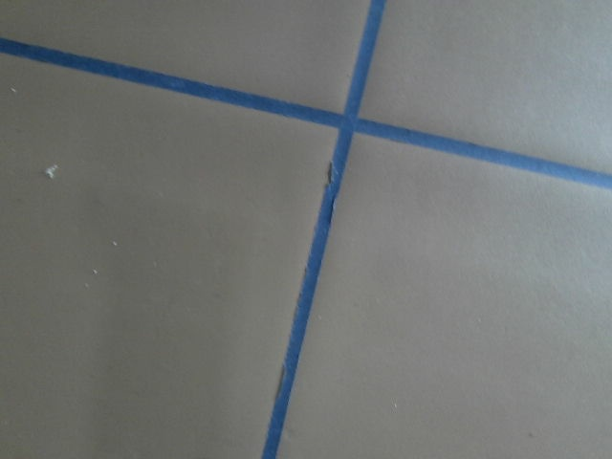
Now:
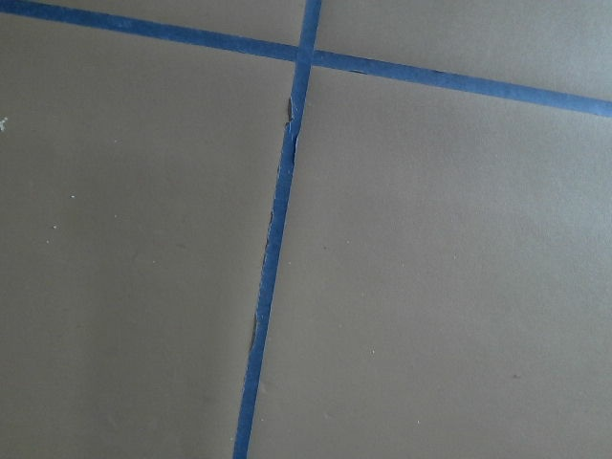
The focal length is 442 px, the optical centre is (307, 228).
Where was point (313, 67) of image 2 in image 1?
[355, 134]
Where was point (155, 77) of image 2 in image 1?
[203, 136]
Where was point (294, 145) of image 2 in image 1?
[332, 207]
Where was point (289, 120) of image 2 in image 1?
[328, 182]
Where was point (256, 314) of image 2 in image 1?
[286, 364]
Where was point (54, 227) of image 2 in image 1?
[97, 271]
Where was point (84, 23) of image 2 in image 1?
[138, 80]
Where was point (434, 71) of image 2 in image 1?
[470, 143]
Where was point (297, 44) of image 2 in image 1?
[342, 112]
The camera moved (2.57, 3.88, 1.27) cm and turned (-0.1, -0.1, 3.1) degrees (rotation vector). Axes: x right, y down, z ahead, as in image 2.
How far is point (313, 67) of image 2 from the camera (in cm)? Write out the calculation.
In image 1: (355, 134)
Lens distortion: small
Corrected for the turn = (355, 134) rotated by (0.1, 0.1, -3.1) degrees = (351, 131)
Disparity in y = 131 - 67 = 64 px
Pixels from centre = 131 - 228 = -97 px
Depth = (focal length × move down - pixels from centre × move ahead) / disparity = (442 × 3.88 - (-97) × 1.27) / 64 = (1714.96 - (-123.19)) / 64 = 1838.15 / 64 = 28.7 cm
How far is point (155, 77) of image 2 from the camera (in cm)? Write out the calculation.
In image 1: (203, 136)
Lens distortion: small
Corrected for the turn = (203, 136) rotated by (0.1, 0.1, -3.1) degrees = (199, 141)
Disparity in y = 141 - 77 = 64 px
Pixels from centre = 141 - 228 = -87 px
Depth = (focal length × move down - pixels from centre × move ahead) / disparity = (442 × 3.88 - (-87) × 1.27) / 64 = (1714.96 - (-110.49)) / 64 = 1825.45 / 64 = 28.5 cm
